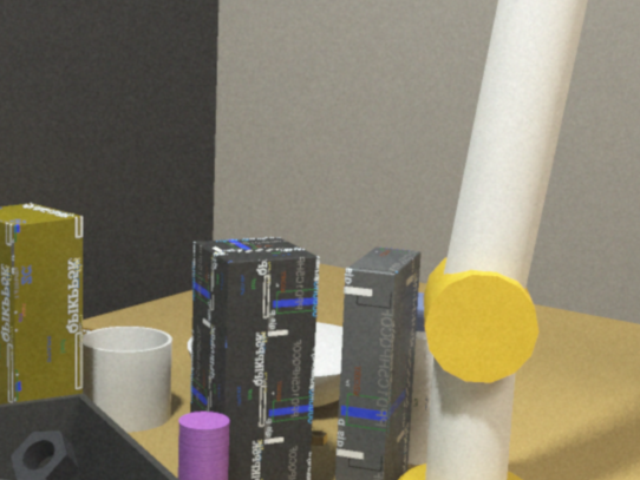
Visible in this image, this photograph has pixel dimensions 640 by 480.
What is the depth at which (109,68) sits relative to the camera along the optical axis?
165.6cm

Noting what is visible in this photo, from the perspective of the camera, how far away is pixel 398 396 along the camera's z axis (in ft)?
3.06

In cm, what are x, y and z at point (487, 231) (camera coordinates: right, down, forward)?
(11.6, -0.6, 82.8)

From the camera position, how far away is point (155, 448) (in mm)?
1034

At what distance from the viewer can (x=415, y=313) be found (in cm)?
96.1

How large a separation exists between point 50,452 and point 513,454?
417mm

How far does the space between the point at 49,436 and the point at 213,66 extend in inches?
42.43

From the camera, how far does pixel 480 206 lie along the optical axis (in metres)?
0.83

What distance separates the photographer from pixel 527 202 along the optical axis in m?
0.82

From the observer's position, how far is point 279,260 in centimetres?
88.2

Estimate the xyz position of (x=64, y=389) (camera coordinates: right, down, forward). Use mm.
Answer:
(-218, 128, 1016)

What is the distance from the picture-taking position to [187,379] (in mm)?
1224
